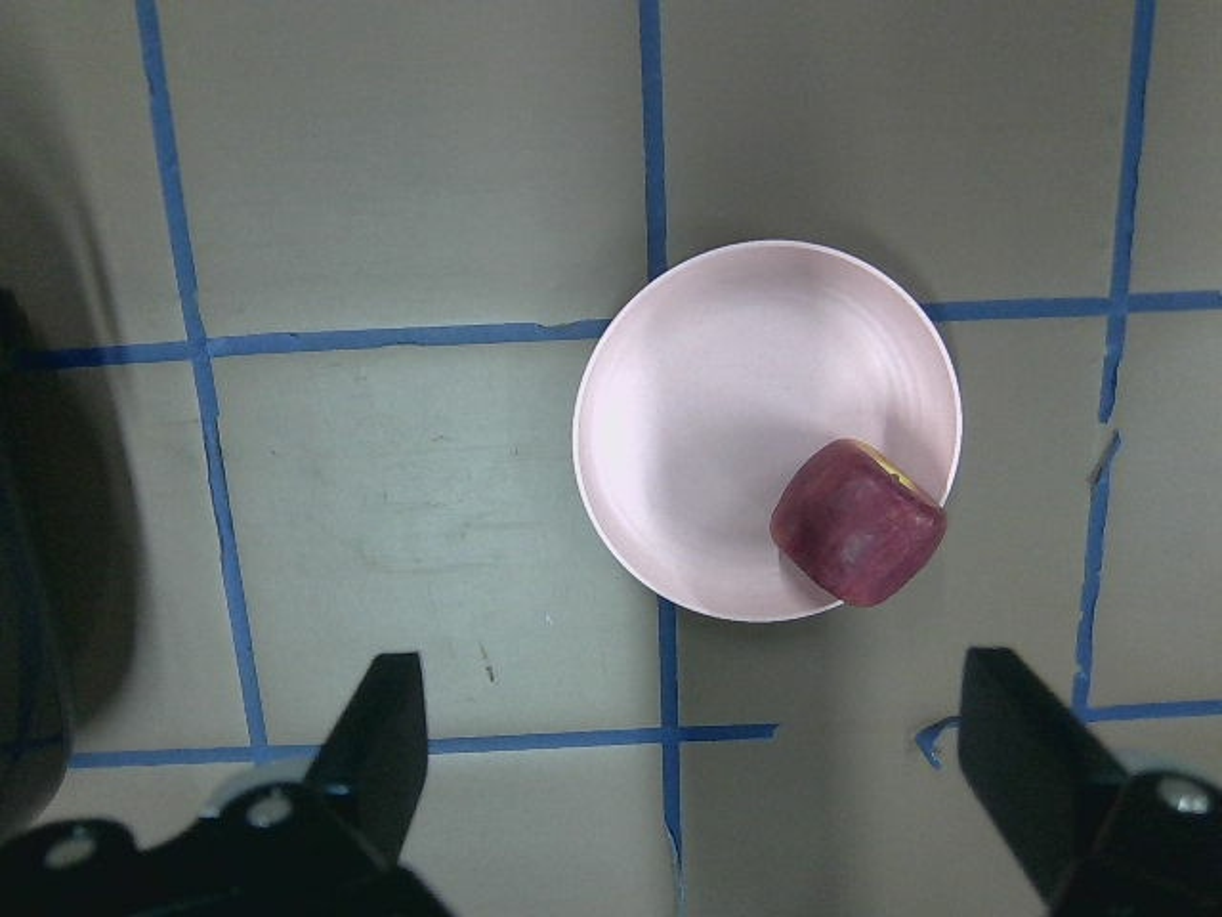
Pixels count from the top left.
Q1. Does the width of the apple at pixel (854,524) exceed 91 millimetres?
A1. No

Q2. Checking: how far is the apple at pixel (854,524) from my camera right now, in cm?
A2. 41.2 centimetres

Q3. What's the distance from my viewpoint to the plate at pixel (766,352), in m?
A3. 0.463 metres

